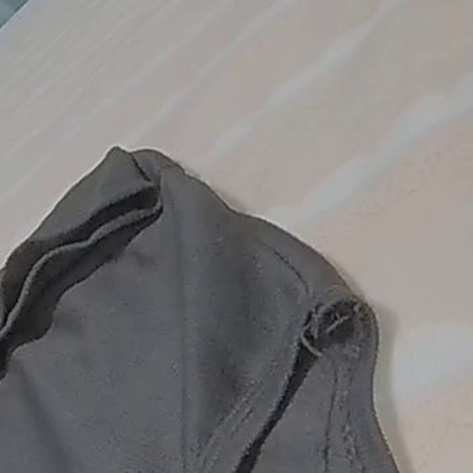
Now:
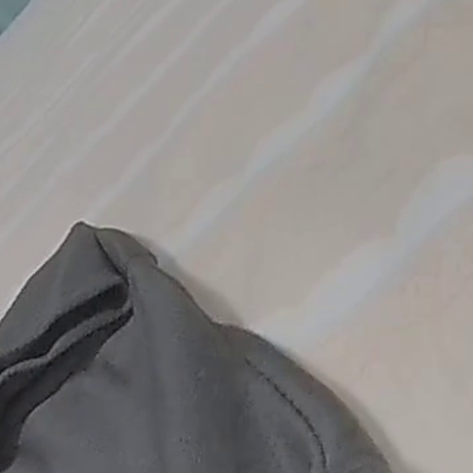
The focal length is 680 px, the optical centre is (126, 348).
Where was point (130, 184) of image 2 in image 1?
[164, 117]
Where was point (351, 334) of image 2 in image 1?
[336, 219]
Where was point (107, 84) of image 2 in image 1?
[145, 38]
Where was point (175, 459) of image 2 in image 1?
[194, 299]
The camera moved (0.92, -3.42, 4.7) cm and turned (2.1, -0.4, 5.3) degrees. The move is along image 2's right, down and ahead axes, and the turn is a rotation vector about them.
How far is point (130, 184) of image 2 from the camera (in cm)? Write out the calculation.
Same point in image 1: (164, 117)
Lens distortion: too large to triangulate
Depth: about 29.6 cm
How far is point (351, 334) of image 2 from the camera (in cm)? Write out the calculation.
Same point in image 1: (336, 219)
Lens distortion: too large to triangulate
Depth: about 15.3 cm
